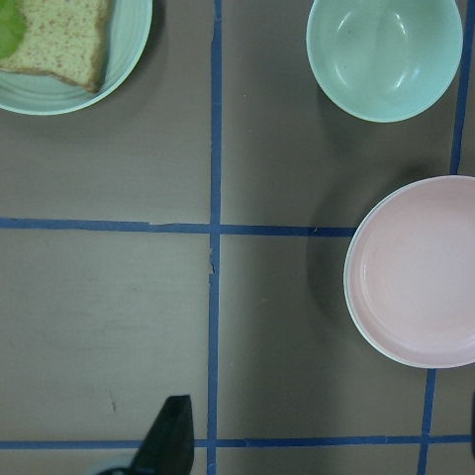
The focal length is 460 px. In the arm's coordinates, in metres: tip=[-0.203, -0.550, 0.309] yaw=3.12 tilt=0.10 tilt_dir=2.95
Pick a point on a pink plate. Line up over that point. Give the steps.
Pink plate: pixel (445, 267)
Going straight down, the gripper lands at: (278, 255)
Gap right in the picture ≈ 0.176 m
Gap up in the picture ≈ -0.017 m
Picture right, in the arm's axes = (cos(yaw), sin(yaw)) = (cos(3.12), sin(3.12)) = (-1.000, 0.022)
Picture up, in the arm's axes = (-sin(yaw), cos(yaw)) = (-0.022, -1.000)
Move = gap right · picture right + gap up · picture up = 0.176 · (-1.000, 0.022) + (-0.017) · (-0.022, -1.000) = (-0.176, 0.021) m
Target = tip + move = (-0.203, -0.550) + (-0.176, 0.021) = (-0.379, -0.529) m
Distance to move = √((-0.176)² + 0.021²) = 0.177 m
Already lined up (within 0.02 m)? 0.177 ≥ 0.02, so no
